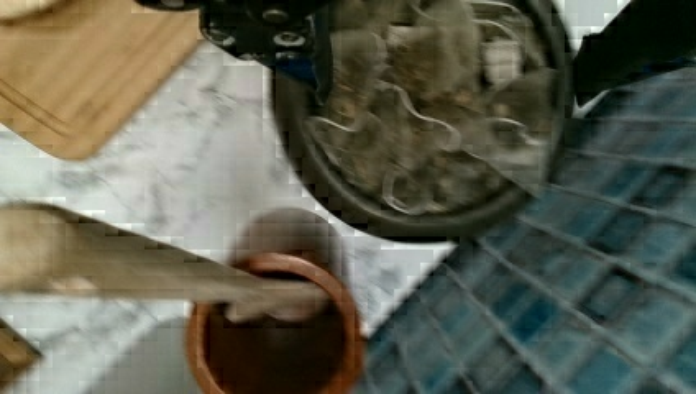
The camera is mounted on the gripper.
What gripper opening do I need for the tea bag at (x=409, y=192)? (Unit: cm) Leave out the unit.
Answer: 2.5
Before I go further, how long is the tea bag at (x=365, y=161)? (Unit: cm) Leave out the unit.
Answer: 3.6
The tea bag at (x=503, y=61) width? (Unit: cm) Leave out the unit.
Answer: 1.8
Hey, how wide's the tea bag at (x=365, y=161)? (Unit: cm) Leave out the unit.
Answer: 2.2
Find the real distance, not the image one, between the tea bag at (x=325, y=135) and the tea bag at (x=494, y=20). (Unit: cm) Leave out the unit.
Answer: 9.9
